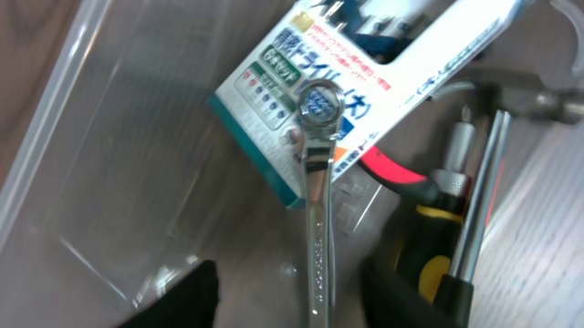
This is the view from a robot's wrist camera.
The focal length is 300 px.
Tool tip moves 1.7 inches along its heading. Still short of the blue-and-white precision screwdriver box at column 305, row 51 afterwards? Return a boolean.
True
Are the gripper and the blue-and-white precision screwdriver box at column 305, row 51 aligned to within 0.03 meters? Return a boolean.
False
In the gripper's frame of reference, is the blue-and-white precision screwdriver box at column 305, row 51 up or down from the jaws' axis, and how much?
Up by 2.3 inches
